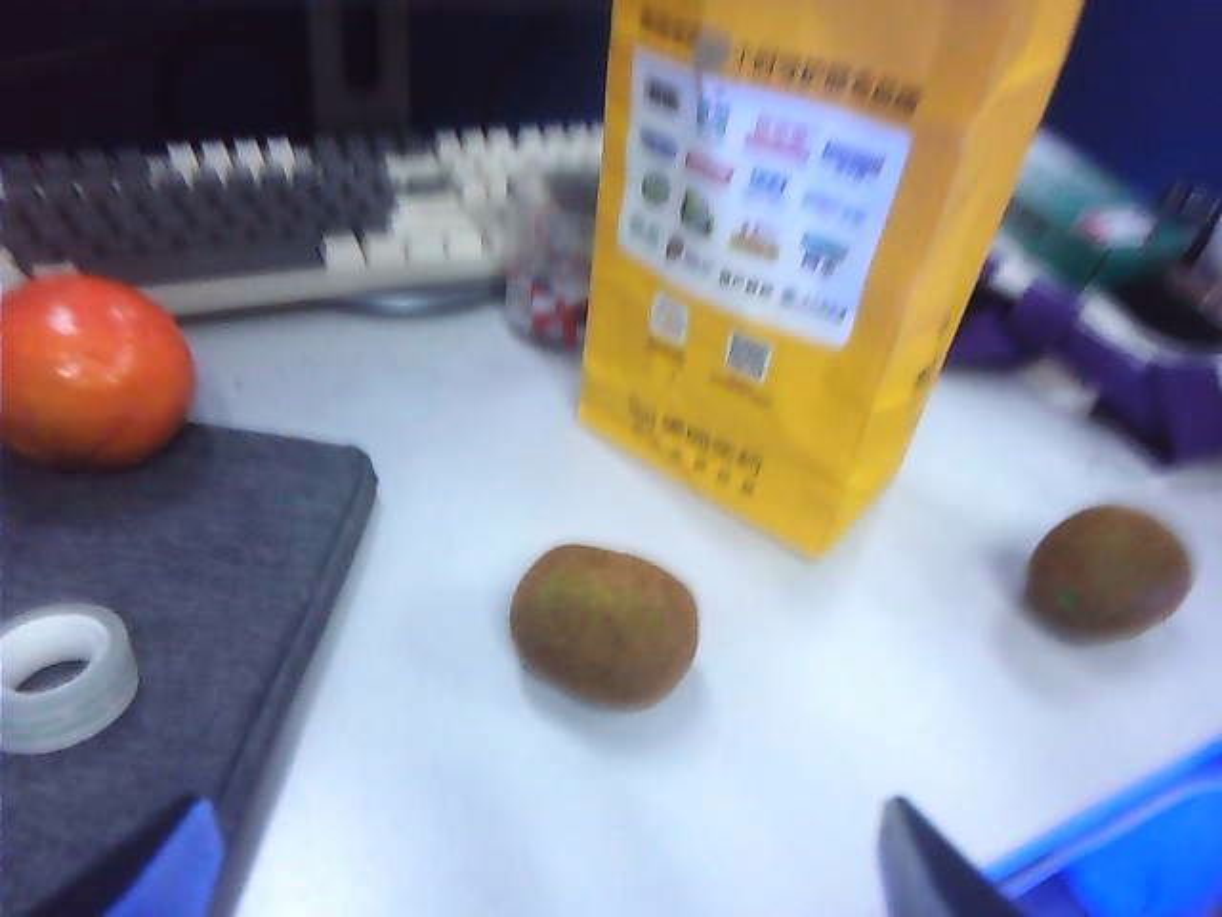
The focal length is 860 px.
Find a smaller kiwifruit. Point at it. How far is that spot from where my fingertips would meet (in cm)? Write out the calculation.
Where the fingertips would meet: at (542, 808), depth ≈ 9.5 cm
Smaller kiwifruit: at (606, 623), depth ≈ 29.9 cm
Forward = object depth - fingertip depth = 29.9 - 9.5 = 20.4 cm
Right of the fingertips ≈ 0.2 cm
Down from the fingertips ≈ 1.8 cm
Distance = √(forward² + right² + down²) = √(20.4² + 0.2² + 1.8²) = 20.5 cm
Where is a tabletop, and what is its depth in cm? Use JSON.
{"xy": [802, 726], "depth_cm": 33.2}
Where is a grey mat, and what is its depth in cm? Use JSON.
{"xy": [193, 554], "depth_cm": 32.6}
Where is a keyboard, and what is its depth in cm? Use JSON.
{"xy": [289, 213], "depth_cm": 51.6}
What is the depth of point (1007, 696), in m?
0.357
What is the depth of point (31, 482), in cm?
34.2
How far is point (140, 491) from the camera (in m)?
0.347
